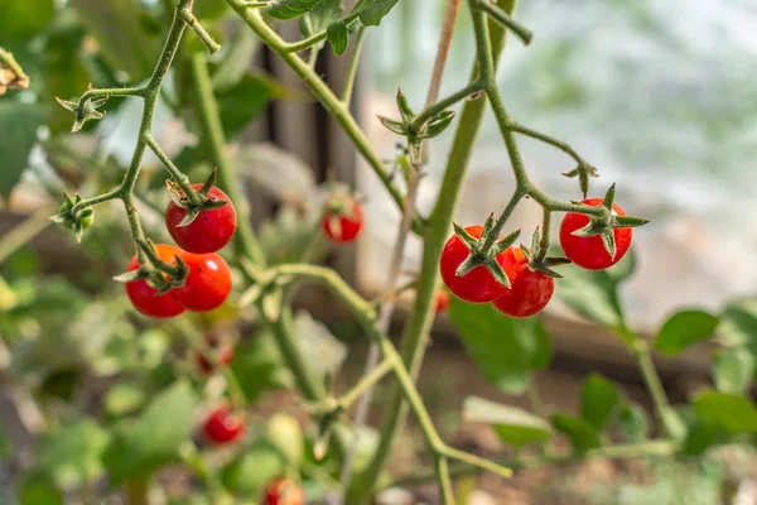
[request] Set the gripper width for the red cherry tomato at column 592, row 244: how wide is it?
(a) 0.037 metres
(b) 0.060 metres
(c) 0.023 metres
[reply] c
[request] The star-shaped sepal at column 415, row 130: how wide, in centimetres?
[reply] 2.3 centimetres.
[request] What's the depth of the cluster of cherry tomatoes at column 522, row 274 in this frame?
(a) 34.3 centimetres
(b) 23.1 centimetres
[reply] a
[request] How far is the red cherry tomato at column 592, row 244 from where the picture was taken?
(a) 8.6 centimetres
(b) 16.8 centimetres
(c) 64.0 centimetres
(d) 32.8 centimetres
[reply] d
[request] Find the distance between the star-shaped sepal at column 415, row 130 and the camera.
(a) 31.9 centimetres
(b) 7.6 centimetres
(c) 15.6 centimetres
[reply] a
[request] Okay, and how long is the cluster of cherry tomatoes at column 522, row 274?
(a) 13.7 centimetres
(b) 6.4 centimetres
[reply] b
